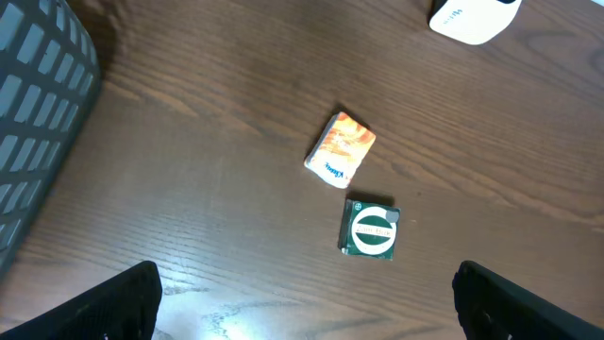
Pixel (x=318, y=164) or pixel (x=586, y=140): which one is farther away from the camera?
Pixel (x=586, y=140) is further.
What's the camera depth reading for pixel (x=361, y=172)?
The depth is 38.2 cm.
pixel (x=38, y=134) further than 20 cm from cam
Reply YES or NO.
YES
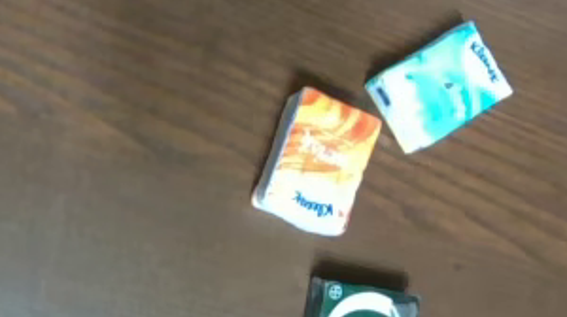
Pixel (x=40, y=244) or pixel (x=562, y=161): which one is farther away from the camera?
Pixel (x=562, y=161) is further.
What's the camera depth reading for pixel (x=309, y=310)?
The depth is 36.4 cm.
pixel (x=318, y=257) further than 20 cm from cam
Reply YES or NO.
YES
